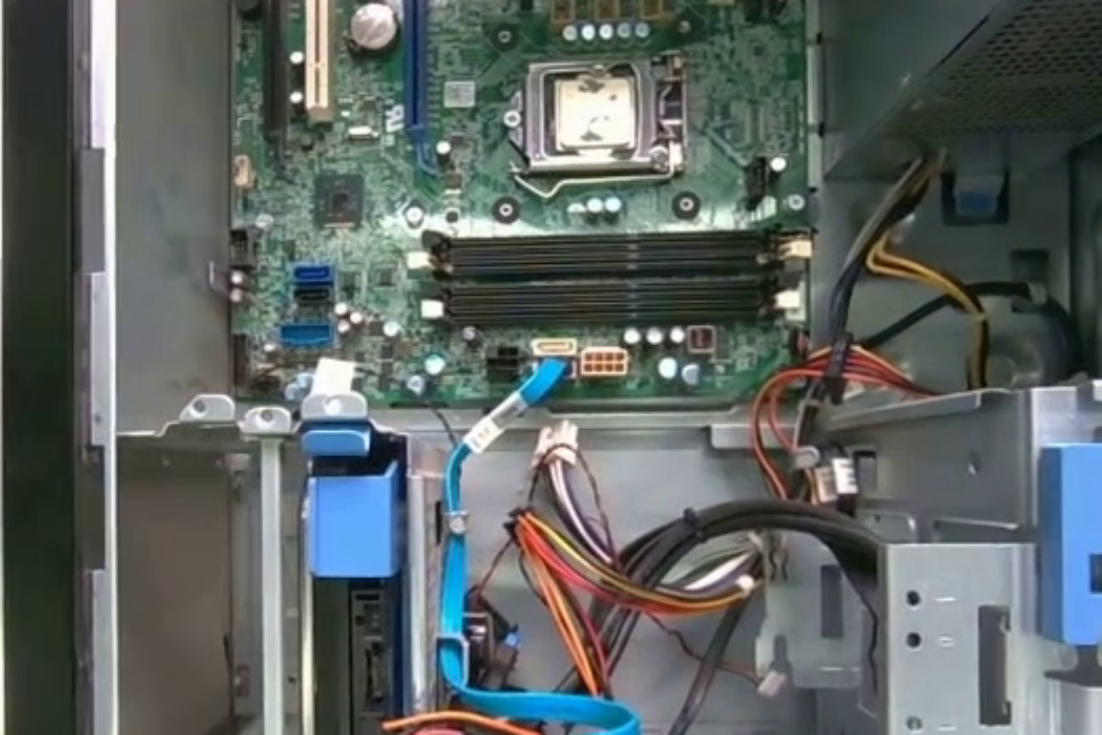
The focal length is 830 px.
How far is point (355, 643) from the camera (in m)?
0.223
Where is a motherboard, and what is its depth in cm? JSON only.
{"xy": [509, 164], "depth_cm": 35.5}
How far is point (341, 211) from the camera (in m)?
0.362
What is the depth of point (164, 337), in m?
0.308
